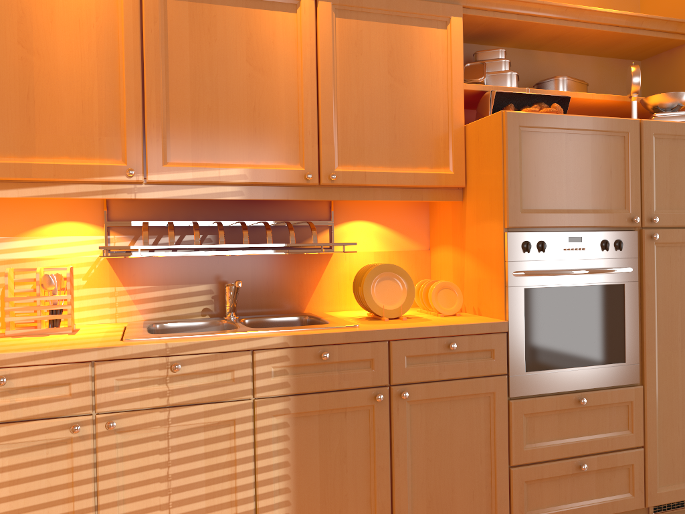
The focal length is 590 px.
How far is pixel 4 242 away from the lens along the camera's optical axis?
83.7 inches

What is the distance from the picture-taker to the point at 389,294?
2210 mm

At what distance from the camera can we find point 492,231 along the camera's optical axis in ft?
7.11

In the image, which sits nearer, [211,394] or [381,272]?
[211,394]

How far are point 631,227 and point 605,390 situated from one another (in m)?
0.63

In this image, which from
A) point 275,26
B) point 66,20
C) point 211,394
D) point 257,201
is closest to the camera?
point 211,394

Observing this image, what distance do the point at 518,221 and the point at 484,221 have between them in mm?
152

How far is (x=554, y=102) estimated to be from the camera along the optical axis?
2.44 metres

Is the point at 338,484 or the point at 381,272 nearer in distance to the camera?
the point at 338,484

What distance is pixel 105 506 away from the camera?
5.50 ft

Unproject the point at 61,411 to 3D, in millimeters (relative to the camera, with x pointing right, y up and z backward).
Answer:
(-776, -426, -1640)

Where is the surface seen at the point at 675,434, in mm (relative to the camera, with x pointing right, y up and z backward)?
(1312, -696, -2334)

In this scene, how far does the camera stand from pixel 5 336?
6.28 ft

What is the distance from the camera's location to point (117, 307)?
88.3 inches

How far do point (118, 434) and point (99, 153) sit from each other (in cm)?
89

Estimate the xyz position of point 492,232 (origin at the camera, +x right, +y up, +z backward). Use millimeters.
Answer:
(546, 89, -2168)

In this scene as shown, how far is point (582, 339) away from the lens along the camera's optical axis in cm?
219

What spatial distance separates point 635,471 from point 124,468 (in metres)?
1.84

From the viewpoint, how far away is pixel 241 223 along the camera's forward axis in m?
2.15

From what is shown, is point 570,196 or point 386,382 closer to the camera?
point 386,382

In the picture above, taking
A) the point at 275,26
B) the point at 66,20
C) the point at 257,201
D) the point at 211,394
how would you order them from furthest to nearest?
the point at 257,201 → the point at 275,26 → the point at 66,20 → the point at 211,394

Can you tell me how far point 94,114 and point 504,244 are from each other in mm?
1447
